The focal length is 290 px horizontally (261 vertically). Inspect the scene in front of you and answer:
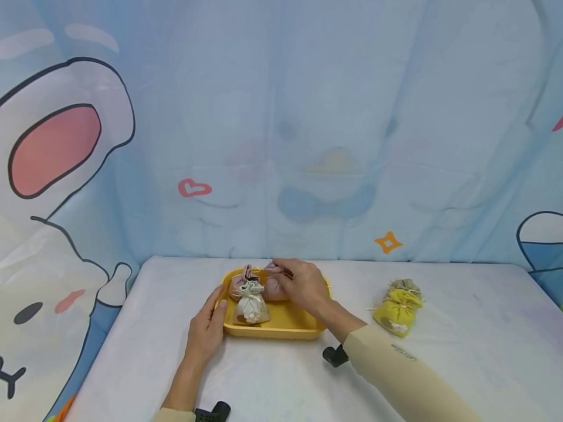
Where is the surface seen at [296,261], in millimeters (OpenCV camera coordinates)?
(29, 113, 576)

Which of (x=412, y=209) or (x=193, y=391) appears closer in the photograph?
(x=193, y=391)

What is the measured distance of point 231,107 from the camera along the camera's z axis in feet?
1.57

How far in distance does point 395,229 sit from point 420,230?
55mm

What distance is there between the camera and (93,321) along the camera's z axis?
0.55 m

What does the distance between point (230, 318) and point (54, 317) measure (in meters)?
0.32

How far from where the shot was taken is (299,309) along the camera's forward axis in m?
0.65

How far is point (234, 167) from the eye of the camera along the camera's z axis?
1.874ft

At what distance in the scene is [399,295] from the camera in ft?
1.98

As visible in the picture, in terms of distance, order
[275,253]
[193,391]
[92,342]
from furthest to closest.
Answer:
[275,253] > [92,342] > [193,391]

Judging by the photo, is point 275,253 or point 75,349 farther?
point 275,253

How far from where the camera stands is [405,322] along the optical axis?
58.9 cm

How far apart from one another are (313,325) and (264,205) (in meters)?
0.31

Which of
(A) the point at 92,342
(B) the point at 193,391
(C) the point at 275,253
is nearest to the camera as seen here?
(B) the point at 193,391

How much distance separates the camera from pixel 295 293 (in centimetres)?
54.6

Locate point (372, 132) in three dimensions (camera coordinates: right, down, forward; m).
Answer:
(0.152, -0.147, 0.489)

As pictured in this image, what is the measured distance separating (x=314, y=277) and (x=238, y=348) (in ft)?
0.74

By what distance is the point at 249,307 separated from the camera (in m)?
0.59

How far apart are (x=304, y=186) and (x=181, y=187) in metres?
0.25

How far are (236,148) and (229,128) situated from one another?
0.144 feet

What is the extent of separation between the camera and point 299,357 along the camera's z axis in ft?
1.91

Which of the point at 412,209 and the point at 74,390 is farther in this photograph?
the point at 412,209

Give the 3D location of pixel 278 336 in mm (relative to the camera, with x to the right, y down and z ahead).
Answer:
(-8, 290, 597)
